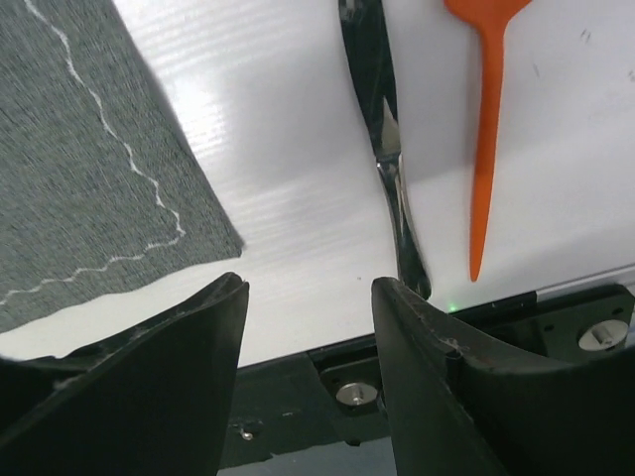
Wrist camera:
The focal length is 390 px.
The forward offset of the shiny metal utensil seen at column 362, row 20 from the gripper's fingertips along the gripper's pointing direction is 2.5 inches.
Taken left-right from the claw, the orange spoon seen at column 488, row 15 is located 2.5 inches right.
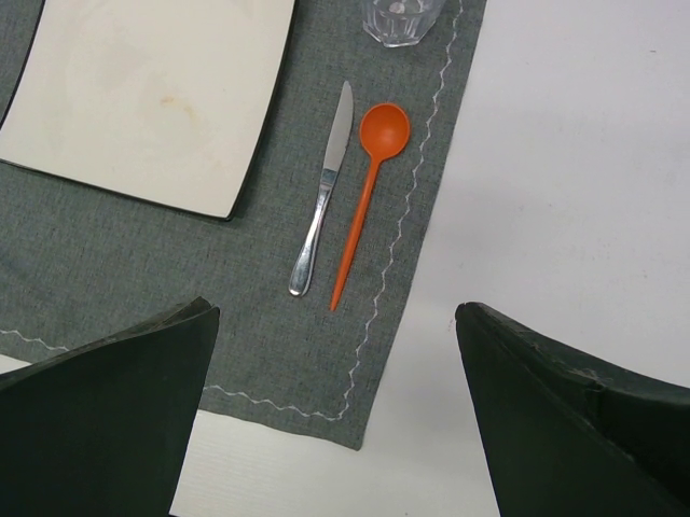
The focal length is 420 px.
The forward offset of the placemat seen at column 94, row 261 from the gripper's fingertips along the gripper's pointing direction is 5.7 inches.
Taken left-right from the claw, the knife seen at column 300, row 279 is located 1.3 inches left.
